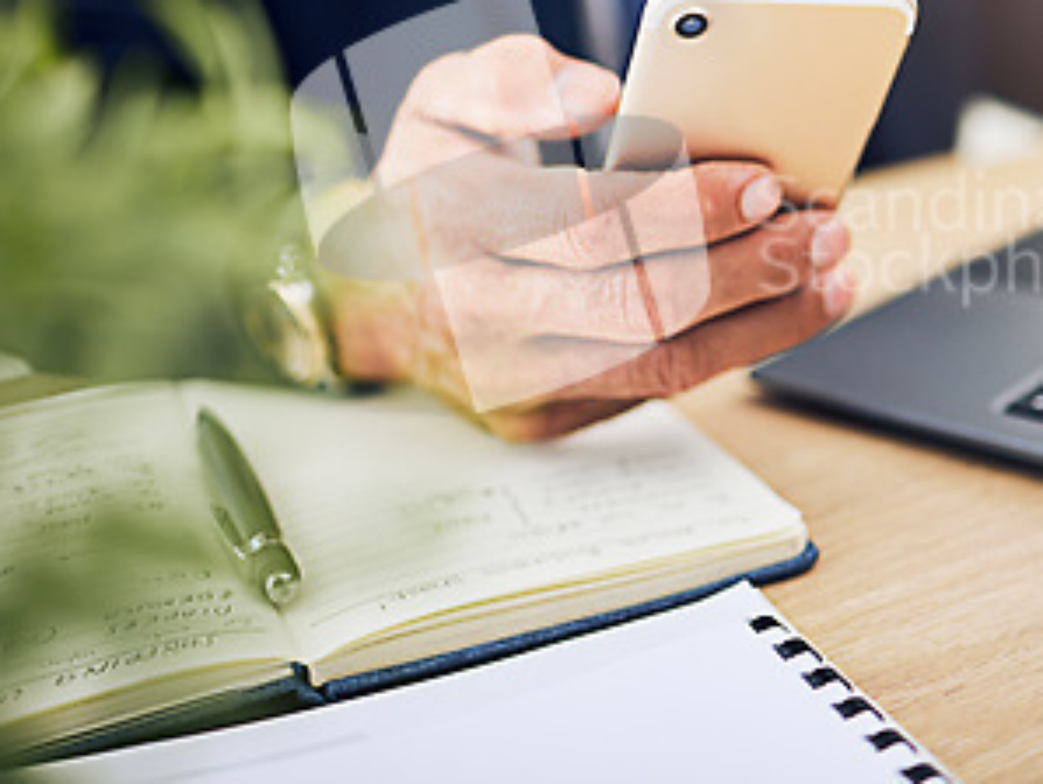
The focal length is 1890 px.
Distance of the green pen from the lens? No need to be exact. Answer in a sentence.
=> From where the picture was taken, the green pen is about 54 cm away.
